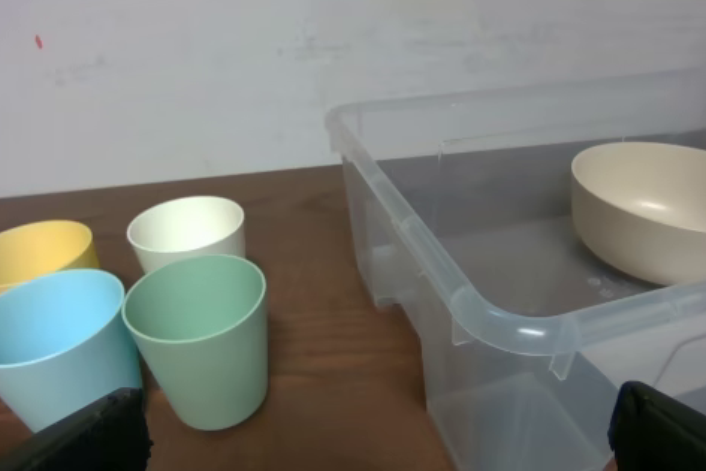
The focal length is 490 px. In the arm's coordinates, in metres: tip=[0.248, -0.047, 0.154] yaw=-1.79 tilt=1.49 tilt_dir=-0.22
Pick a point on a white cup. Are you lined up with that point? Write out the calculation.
White cup: at (192, 228)
Going straight down, the gripper lands: below the picture
Error right in the picture ≈ -0.133 m
Error up in the picture ≈ 0.252 m
Picture right, in the arm's axes = (cos(yaw), sin(yaw)) = (cos(-1.79), sin(-1.79)) = (-0.217, -0.976)
Picture up, in the arm's axes = (-sin(yaw), cos(yaw)) = (0.976, -0.217)
Move = error right × picture right + error up × picture up = -0.133 × (-0.217, -0.976) + 0.252 × (0.976, -0.217) = (0.275, 0.075) m
Goal = tip + move = (0.248, -0.047) + (0.275, 0.075) = (0.523, 0.028) m
Distance to move = √(0.275² + 0.075²) = 0.285 m
Lined up (within 0.02 m)? 0.285 ≥ 0.02, so no
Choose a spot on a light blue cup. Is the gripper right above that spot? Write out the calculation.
Light blue cup: at (62, 367)
Going straight down, the gripper lands: below the picture
Error right in the picture ≈ -0.149 m
Error up in the picture ≈ 0.105 m
Picture right, in the arm's axes = (cos(yaw), sin(yaw)) = (cos(-1.79), sin(-1.79)) = (-0.217, -0.976)
Picture up, in the arm's axes = (-sin(yaw), cos(yaw)) = (0.976, -0.217)
Move = error right × picture right + error up × picture up = -0.149 × (-0.217, -0.976) + 0.105 × (0.976, -0.217) = (0.135, 0.123) m
Goal = tip + move = (0.248, -0.047) + (0.135, 0.123) = (0.383, 0.076) m
Distance to move = √(0.135² + 0.123²) = 0.183 m
Lined up (within 0.02 m)? 0.183 ≥ 0.02, so no
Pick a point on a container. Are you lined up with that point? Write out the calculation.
Container: at (540, 328)
Going straight down, the gripper lands: below the picture
Error right in the picture ≈ 0.058 m
Error up in the picture ≈ 0.060 m
Picture right, in the arm's axes = (cos(yaw), sin(yaw)) = (cos(-1.79), sin(-1.79)) = (-0.217, -0.976)
Picture up, in the arm's axes = (-sin(yaw), cos(yaw)) = (0.976, -0.217)
Move = error right × picture right + error up × picture up = 0.058 × (-0.217, -0.976) + 0.060 × (0.976, -0.217) = (0.046, -0.070) m
Goal = tip + move = (0.248, -0.047) + (0.046, -0.070) = (0.294, -0.117) m
Distance to move = √(0.046² + (-0.070)²) = 0.084 m
Lined up (within 0.02 m)? 0.084 ≥ 0.02, so no
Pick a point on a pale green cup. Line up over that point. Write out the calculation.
Pale green cup: at (195, 304)
Going straight down, the gripper lands: below the picture
Error right in the picture ≈ -0.110 m
Error up in the picture ≈ 0.178 m
Picture right, in the arm's axes = (cos(yaw), sin(yaw)) = (cos(-1.79), sin(-1.79)) = (-0.217, -0.976)
Picture up, in the arm's axes = (-sin(yaw), cos(yaw)) = (0.976, -0.217)
Move = error right × picture right + error up × picture up = -0.110 × (-0.217, -0.976) + 0.178 × (0.976, -0.217) = (0.198, 0.069) m
Goal = tip + move = (0.248, -0.047) + (0.198, 0.069) = (0.446, 0.022) m
Distance to move = √(0.198² + 0.069²) = 0.210 m
Lined up already (within 0.02 m)? 0.210 ≥ 0.02, so no
